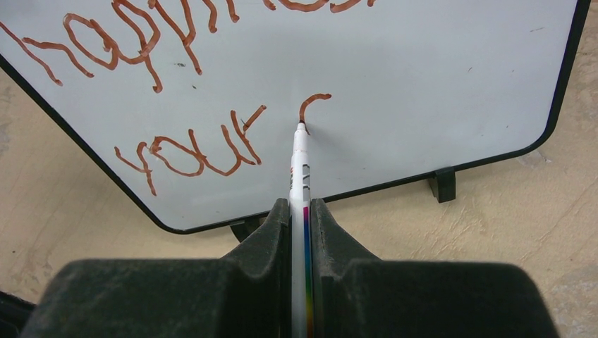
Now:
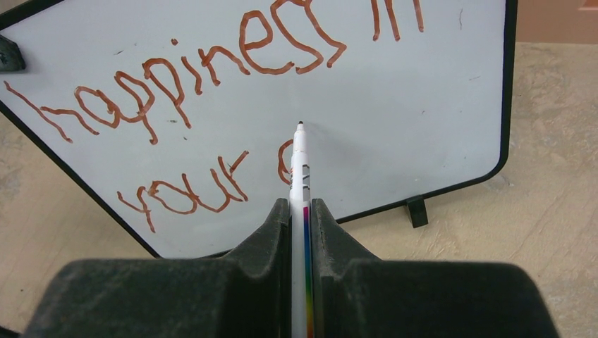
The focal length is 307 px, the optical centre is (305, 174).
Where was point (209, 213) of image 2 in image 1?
[216, 177]
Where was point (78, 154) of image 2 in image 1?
[70, 100]
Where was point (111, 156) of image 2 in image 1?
[108, 104]
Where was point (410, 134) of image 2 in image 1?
[451, 94]
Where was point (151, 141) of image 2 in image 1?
[155, 88]
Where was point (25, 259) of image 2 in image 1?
[15, 220]
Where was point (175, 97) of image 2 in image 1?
[185, 34]
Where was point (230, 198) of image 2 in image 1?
[242, 161]
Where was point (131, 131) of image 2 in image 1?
[131, 74]
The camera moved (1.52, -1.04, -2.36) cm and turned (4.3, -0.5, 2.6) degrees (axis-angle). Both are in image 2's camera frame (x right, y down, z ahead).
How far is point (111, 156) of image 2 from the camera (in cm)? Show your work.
Match in image 1: (108, 104)
Lens distortion: small
Corrected for the turn = (108, 104) rotated by (-4.3, 0.5, -2.6) degrees = (112, 137)
Parallax in y = 137 − 156 = -19 px
Pixels from centre = 137 − 174 = -37 px
Depth = (focal length × move down − pixels from centre × move ahead) / parallax = (307 × (-1.04) − (-37) × (-2.36)) / (-19) = (-319.28 − 87.32) / (-19) = -406.6 / (-19) = 21.4 cm
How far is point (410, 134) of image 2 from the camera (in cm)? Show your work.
Match in image 1: (451, 94)
Lens distortion: small
Corrected for the turn = (451, 94) rotated by (-4.3, 0.5, -2.6) degrees = (449, 111)
Parallax in x = 449 − 410 = 39 px
Pixels from centre = 449 − 305 = 144 px
Depth = (focal length × move right − pixels from centre × move ahead) / parallax = (307 × 1.52 − 144 × (-2.36)) / 39 = (466.64 − (-339.84)) / 39 = 806.48 / 39 = 20.7 cm
